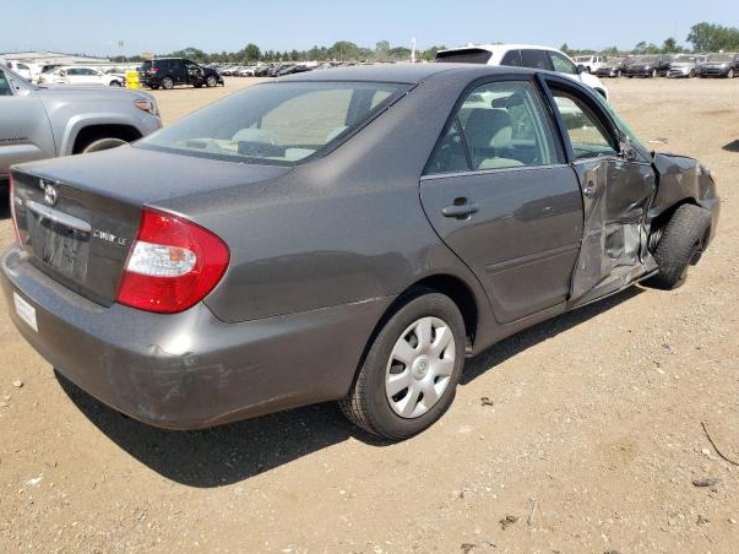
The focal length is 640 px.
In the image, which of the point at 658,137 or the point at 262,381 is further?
the point at 658,137

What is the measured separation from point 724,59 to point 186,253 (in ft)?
157

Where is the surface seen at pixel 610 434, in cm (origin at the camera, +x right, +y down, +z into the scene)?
(117, 76, 311)

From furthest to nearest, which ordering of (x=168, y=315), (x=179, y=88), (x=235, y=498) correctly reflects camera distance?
(x=179, y=88) > (x=235, y=498) > (x=168, y=315)

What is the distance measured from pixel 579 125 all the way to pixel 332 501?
3.00 metres

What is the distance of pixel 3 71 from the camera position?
658 centimetres

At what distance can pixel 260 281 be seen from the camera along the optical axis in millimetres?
2264

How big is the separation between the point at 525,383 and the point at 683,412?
803mm

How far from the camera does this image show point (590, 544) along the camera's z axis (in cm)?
240

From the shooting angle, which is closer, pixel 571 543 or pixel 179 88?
pixel 571 543

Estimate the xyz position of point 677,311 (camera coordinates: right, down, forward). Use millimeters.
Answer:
(2215, 252, 4625)

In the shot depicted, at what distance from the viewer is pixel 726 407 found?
11.0 feet

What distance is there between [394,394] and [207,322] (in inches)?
39.6

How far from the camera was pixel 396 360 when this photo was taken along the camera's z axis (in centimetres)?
283

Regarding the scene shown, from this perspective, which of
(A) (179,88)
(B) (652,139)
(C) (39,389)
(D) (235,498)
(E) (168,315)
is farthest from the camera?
(A) (179,88)

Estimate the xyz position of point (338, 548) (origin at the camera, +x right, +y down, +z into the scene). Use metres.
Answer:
(-0.11, 1.00, 2.37)

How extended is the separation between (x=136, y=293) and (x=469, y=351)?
1.71 m

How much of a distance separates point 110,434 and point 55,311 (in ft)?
2.59

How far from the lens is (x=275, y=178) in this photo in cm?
246

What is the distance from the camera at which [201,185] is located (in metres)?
2.38

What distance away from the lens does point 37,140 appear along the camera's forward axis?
6609 millimetres

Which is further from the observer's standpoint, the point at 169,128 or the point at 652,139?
the point at 652,139

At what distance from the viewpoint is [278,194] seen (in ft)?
7.84
